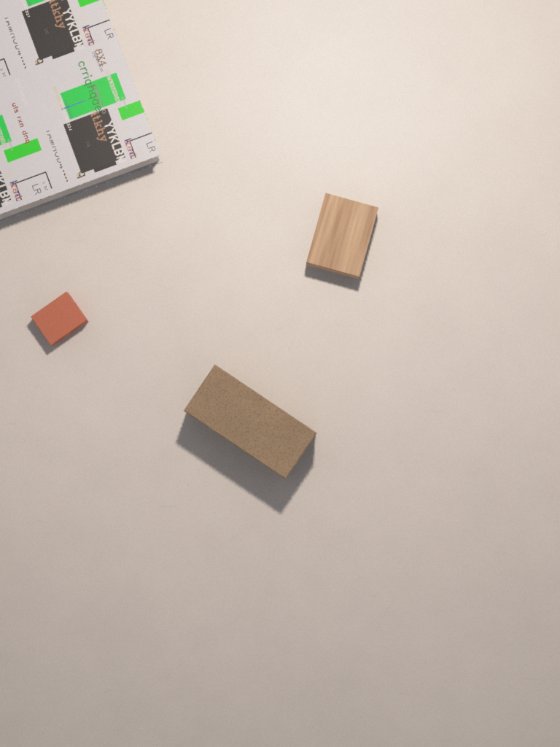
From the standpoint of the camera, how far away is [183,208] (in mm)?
1078

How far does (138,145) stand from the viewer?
105.3 cm

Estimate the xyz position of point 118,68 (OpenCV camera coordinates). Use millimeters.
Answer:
(-110, -208, 1055)

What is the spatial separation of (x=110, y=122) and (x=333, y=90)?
0.519ft

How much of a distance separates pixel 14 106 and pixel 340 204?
0.232 meters

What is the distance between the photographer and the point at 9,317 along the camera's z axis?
107.5 centimetres

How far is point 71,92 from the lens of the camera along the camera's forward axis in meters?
1.054

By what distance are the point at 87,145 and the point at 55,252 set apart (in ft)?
0.259

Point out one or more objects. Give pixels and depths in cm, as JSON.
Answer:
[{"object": "box", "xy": [250, 422], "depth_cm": 103.6}]

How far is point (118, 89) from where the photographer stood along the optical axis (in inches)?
41.50

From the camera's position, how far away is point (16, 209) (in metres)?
1.064

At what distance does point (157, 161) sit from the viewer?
1.078 m

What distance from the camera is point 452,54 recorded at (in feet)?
3.548

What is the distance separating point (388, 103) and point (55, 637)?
1.437 ft

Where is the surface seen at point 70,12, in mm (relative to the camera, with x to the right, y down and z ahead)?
(-143, -247, 1056)
